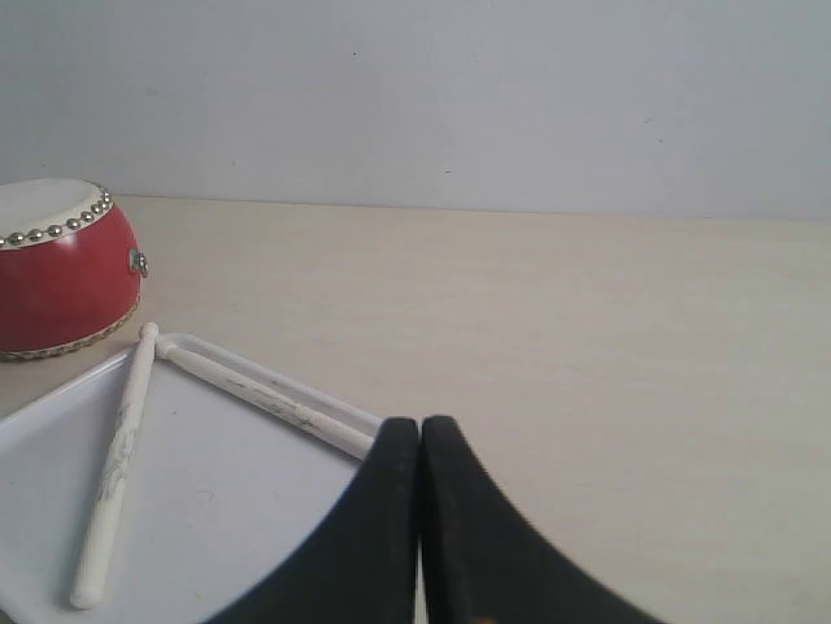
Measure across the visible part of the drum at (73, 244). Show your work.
True size ≈ 13.5 cm
Edge pixels: (73, 180), (73, 350)
Size in the image = 350 − 180 = 170 px
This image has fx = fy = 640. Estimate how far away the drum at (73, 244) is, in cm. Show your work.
Depth = focal length × true size ÷ size in the image = 640 × 13.5 ÷ 170 = 50.8 cm
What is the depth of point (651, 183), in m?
0.654
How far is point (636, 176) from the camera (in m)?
0.652
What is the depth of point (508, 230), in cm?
65.3
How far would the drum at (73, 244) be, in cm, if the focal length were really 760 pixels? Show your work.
Depth = focal length × true size ÷ size in the image = 760 × 13.5 ÷ 170 = 60.4 cm
